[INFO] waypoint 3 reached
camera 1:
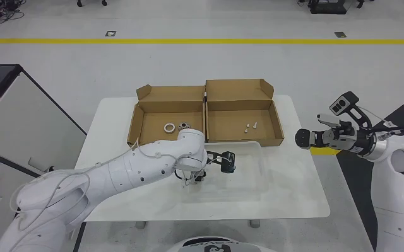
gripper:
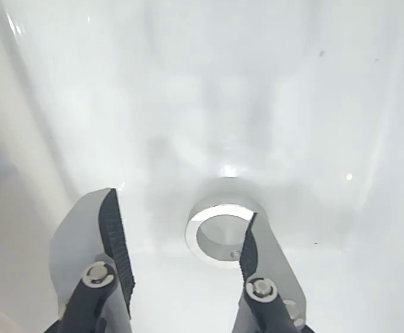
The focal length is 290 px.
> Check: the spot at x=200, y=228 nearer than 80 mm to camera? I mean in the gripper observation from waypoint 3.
no
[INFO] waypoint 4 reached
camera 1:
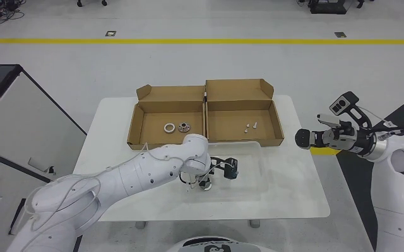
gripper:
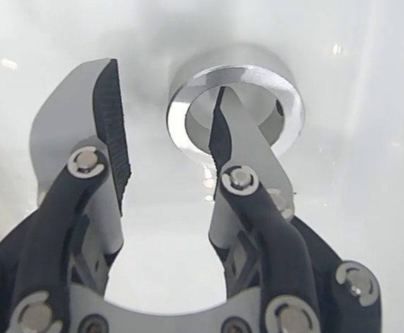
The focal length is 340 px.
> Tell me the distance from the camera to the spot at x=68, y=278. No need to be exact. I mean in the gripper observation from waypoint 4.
From the lens, the spot at x=68, y=278 is about 69 mm away.
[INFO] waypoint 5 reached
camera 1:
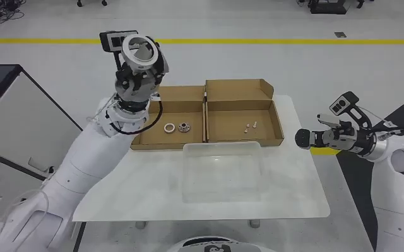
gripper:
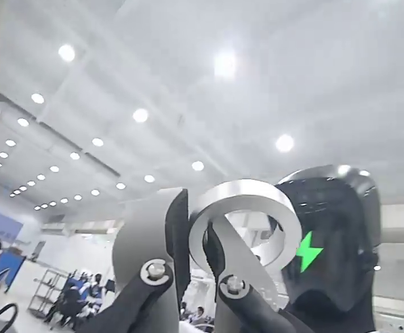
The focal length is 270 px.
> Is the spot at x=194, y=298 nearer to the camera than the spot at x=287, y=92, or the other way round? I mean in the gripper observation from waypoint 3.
Between the spot at x=287, y=92 and the spot at x=194, y=298, the one closer to the camera is the spot at x=287, y=92.
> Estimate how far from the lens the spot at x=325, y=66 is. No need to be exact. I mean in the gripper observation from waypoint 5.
In camera coordinates, the spot at x=325, y=66 has a depth of 3579 mm.
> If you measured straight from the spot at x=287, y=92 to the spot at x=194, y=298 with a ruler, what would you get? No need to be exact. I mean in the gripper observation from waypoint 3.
A string stretched from the spot at x=287, y=92 to the spot at x=194, y=298 would measure 160 mm.
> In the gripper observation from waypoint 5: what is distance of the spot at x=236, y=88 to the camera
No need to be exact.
Looking through the camera, the spot at x=236, y=88 is about 4212 mm away.
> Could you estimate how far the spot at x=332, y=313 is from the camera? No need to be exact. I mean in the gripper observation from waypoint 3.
The spot at x=332, y=313 appears at a camera distance of 204 mm.
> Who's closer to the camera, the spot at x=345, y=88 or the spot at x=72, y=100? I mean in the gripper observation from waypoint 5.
From the camera's viewpoint, the closer of the spot at x=345, y=88 and the spot at x=72, y=100 is the spot at x=345, y=88.
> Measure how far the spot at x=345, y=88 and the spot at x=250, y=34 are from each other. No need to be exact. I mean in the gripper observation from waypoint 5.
The distance from the spot at x=345, y=88 to the spot at x=250, y=34 is 1398 mm.
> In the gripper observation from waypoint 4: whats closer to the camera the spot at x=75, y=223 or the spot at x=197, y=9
Of the spot at x=75, y=223 and the spot at x=197, y=9, the lower depth value goes to the spot at x=75, y=223.
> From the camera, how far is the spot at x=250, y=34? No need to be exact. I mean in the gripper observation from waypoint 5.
The spot at x=250, y=34 appears at a camera distance of 3574 mm.
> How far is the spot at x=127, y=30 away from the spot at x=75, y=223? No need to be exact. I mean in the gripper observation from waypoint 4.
A string stretched from the spot at x=127, y=30 to the spot at x=75, y=223 would measure 73 mm.
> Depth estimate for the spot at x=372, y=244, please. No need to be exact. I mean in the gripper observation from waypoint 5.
From where the picture was taken, the spot at x=372, y=244 is about 377 mm away.
